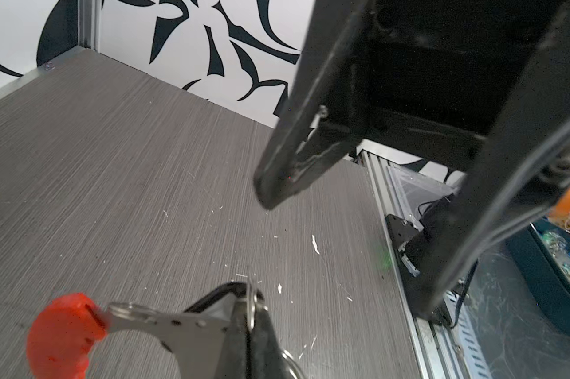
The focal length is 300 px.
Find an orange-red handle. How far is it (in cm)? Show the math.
Position in the image: (66, 330)
Opposite edges: (29, 330), (87, 353)
Size in pixels = √((87 − 29)² + (353 − 330)²) = 62 px
True size ≈ 2.4 cm
Distance = focal length × true size / size in pixels = 300 × 2.4 / 62 = 11.6 cm
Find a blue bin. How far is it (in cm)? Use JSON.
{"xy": [566, 308], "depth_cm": 54.8}
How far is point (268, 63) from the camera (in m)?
0.692
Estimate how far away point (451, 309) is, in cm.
49.7
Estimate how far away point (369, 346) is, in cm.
40.6
